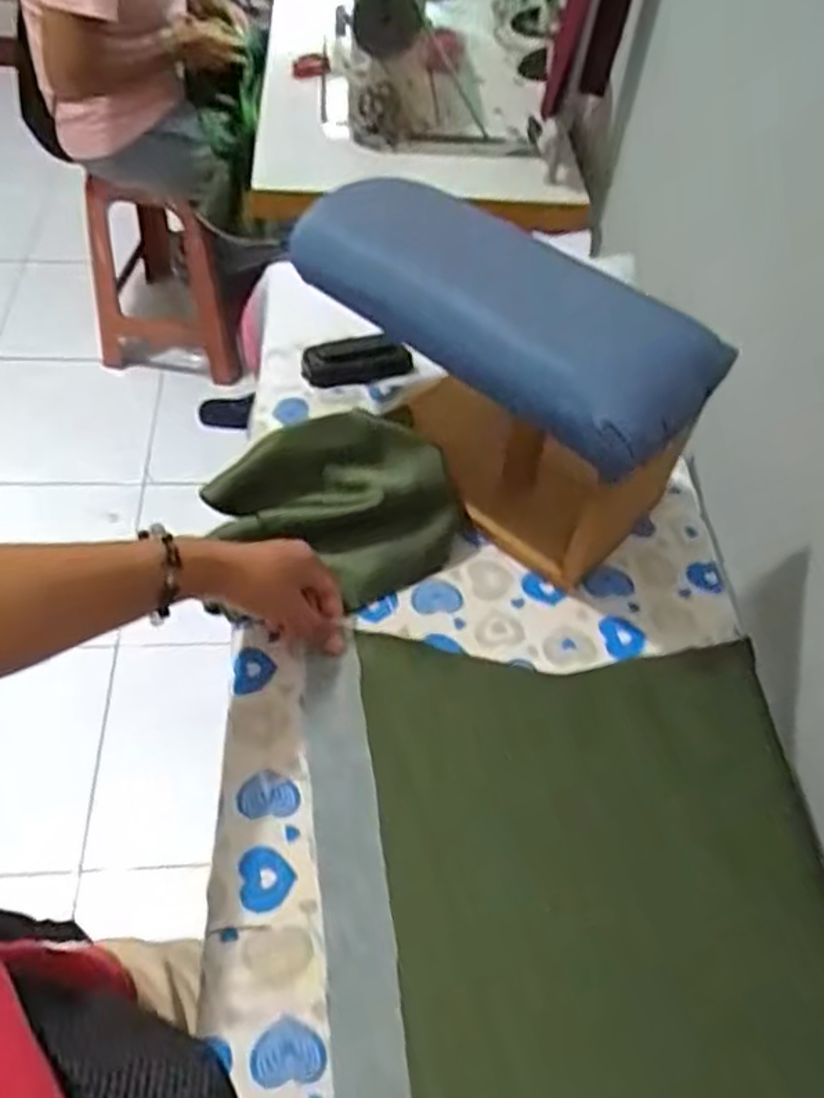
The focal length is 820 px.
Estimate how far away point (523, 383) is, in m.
0.61
